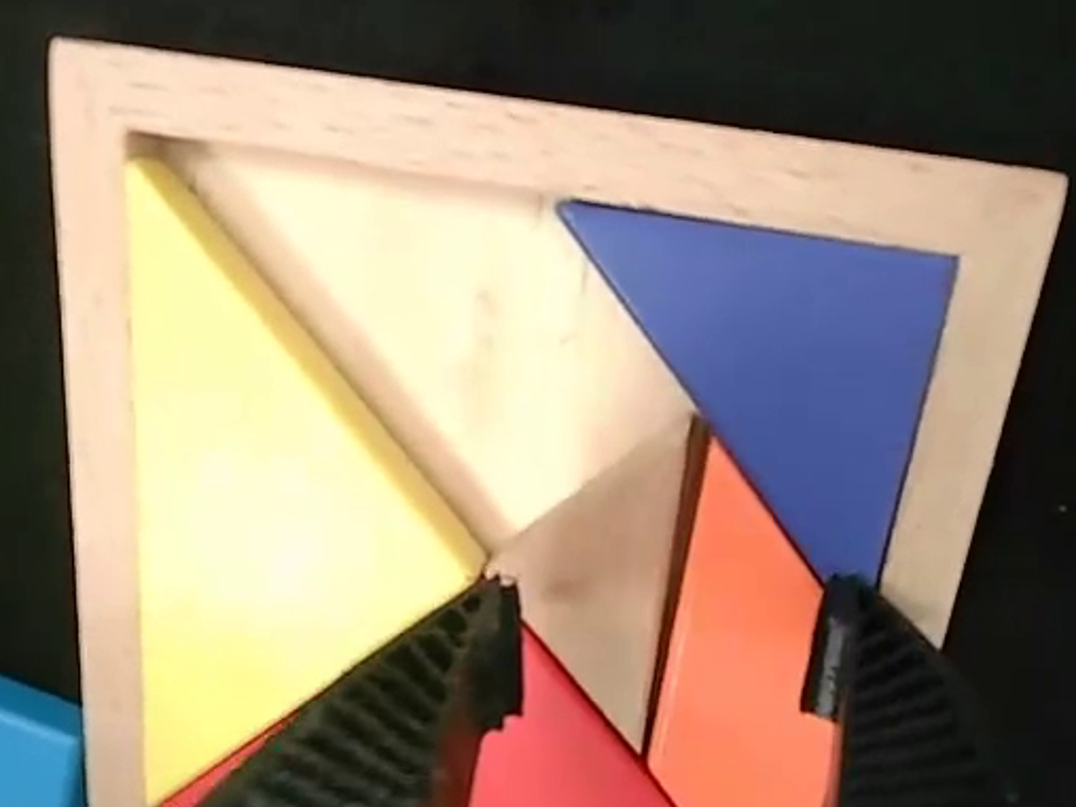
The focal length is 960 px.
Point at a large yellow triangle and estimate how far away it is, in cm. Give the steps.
Location: (265, 522)
Opposite edges: (137, 484), (420, 474)
Size in pixels = sqrt((420 - 137)^2 + (484 - 474)^2) = 283 px
Actual size: about 4.1 cm
Depth = focal length * actual size / size in pixels = 960 * 4.1 / 283 = 13.9 cm
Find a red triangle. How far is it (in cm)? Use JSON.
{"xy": [564, 805], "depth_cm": 14.0}
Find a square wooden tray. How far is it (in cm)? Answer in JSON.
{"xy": [564, 140], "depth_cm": 11.7}
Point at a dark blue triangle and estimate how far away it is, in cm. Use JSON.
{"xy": [797, 350], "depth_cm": 11.7}
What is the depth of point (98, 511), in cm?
13.8
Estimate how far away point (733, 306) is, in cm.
11.7
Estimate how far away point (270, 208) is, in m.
0.128
